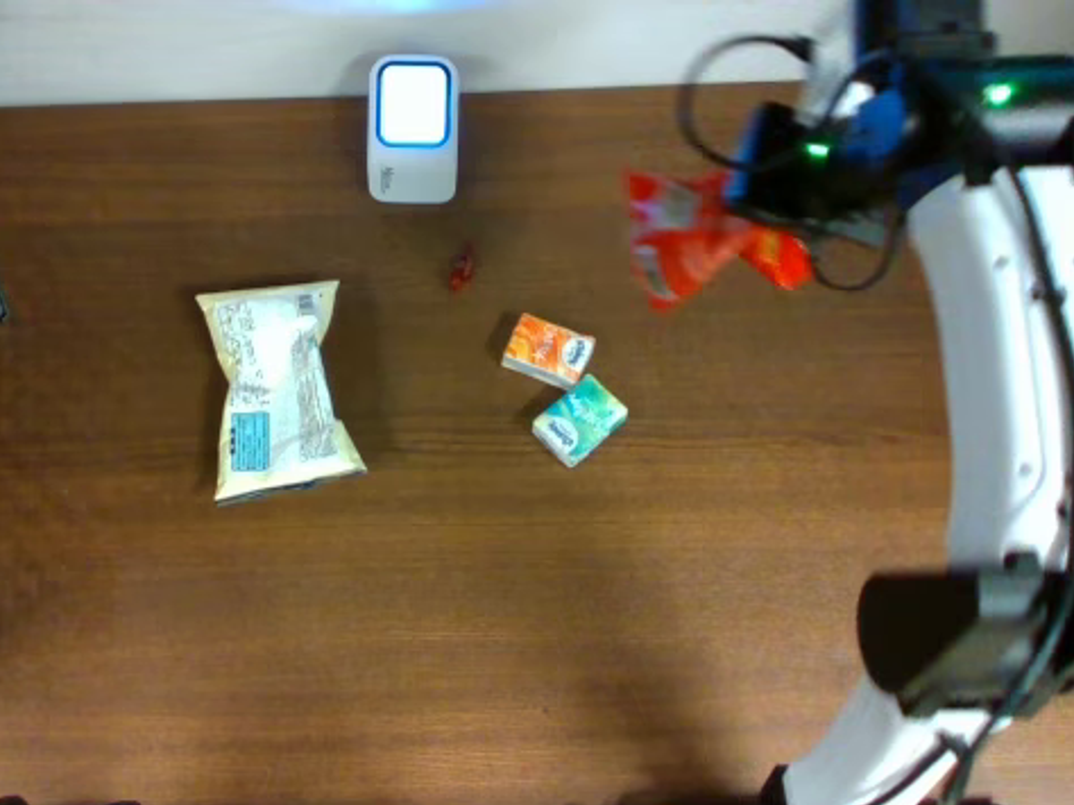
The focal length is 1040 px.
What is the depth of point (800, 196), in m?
0.624
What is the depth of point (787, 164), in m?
0.627
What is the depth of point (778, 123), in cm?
63.6
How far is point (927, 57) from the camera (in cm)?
51.9
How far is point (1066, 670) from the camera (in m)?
0.481
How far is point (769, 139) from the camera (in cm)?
63.5
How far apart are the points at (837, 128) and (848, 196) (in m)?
0.041
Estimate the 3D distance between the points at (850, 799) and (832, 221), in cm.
34.9
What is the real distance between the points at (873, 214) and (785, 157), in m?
0.074
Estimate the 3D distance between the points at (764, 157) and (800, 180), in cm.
3.1
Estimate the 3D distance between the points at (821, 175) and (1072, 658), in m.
0.285
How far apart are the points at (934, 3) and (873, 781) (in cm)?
41.7
